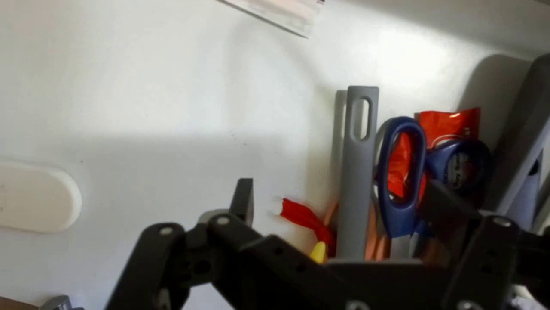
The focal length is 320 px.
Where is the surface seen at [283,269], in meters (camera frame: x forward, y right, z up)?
(0.084, 0.002, -0.030)

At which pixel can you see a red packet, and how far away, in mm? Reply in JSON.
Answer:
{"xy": [449, 123], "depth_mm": 209}

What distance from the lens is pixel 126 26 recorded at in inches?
8.16

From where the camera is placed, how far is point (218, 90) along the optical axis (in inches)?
8.40

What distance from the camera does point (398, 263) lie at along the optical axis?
9.6cm

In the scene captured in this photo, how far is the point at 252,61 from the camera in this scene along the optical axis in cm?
21.0

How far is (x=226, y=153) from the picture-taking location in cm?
22.0

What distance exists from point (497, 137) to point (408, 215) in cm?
8.2

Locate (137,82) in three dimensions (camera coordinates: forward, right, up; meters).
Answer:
(0.213, -0.094, 0.050)

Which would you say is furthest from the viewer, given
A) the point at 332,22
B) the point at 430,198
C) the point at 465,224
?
the point at 332,22

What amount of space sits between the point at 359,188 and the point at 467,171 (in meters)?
0.08

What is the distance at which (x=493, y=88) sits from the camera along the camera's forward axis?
0.21 metres

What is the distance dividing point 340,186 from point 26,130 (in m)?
0.22

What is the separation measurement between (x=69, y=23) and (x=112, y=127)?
2.83 inches

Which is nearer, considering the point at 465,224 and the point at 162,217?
the point at 465,224

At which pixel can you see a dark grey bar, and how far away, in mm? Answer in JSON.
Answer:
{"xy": [522, 142], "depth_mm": 169}

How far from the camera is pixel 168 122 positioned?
0.22 m

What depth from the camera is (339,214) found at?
21.3 cm

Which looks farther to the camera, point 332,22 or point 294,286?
point 332,22
